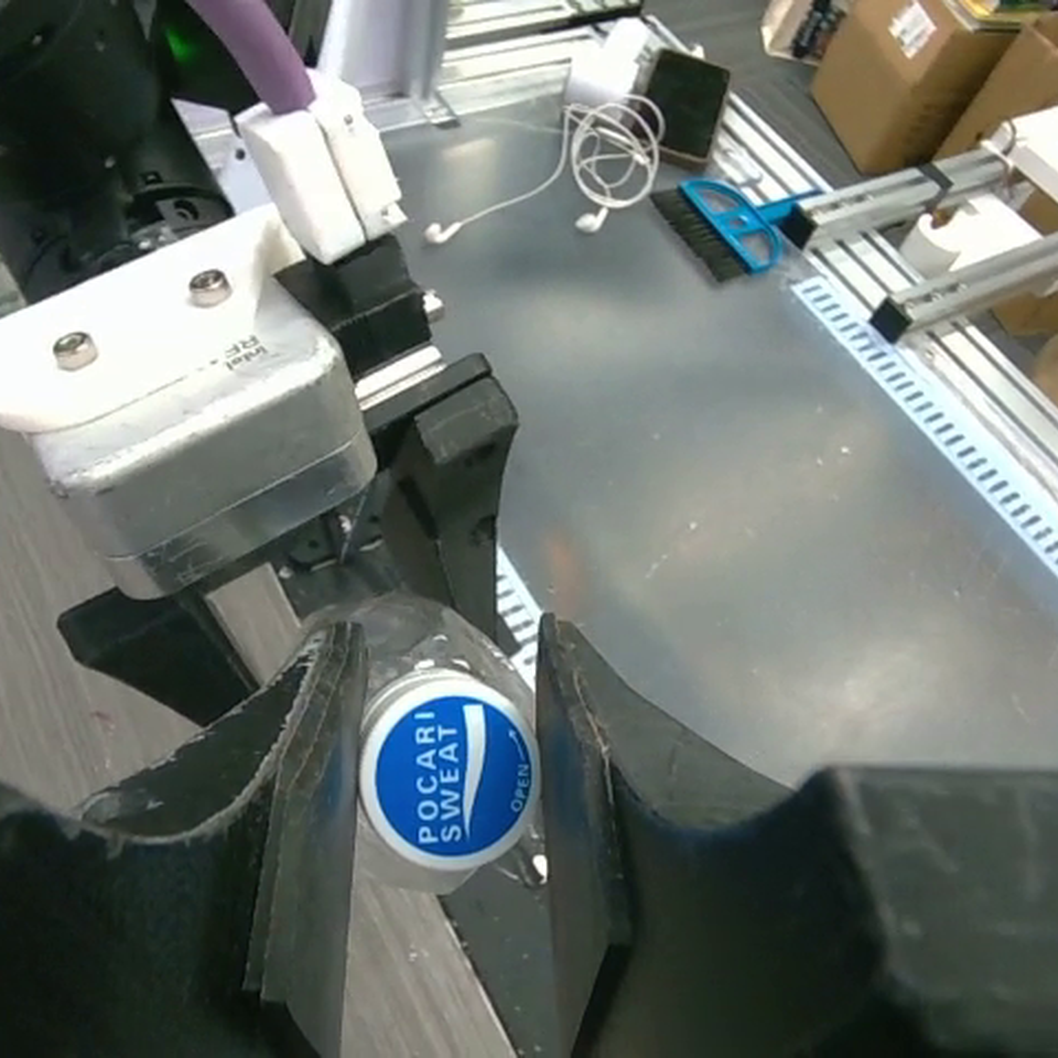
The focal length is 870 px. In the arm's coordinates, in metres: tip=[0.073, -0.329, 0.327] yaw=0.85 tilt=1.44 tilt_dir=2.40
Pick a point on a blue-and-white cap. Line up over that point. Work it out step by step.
Blue-and-white cap: at (448, 776)
Going straight down, the gripper lands at: (384, 917)
Offset right in the picture: about 0.000 m
Offset up in the picture: about -0.025 m, after correcting for the viewing angle (in raw pixels, the point is above the landing spot)
Picture right, in the arm's axes = (cos(yaw), sin(yaw)) = (cos(0.85), sin(0.85)) = (0.660, 0.751)
Picture up, in the arm's axes = (-sin(yaw), cos(yaw)) = (-0.751, 0.660)
Move = offset right * picture right + offset up * picture up = 0.000 * (0.660, 0.751) + (-0.025) * (-0.751, 0.660) = (0.019, -0.017) m
Target = tip + move = (0.073, -0.329) + (0.019, -0.017) = (0.092, -0.346) m
Length of the move = sqrt(0.019^2 + (-0.017)^2) = 0.025 m
Lined up before the move (within 0.02 m)? 0.025 >= 0.02, so no
